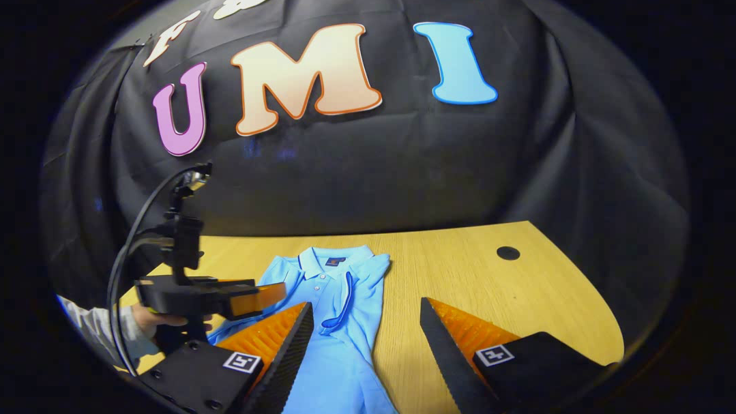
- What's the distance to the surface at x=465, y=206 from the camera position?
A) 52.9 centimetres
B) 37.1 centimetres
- A)
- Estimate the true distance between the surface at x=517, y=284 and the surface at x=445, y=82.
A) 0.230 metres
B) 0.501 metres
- B)
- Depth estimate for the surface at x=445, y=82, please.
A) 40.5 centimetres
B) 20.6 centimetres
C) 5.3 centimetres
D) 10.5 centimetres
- A)
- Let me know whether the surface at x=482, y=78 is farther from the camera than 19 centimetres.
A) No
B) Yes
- B)
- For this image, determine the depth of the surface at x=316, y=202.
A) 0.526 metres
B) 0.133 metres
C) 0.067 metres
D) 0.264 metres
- A)
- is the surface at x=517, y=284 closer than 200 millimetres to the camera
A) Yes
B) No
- B)
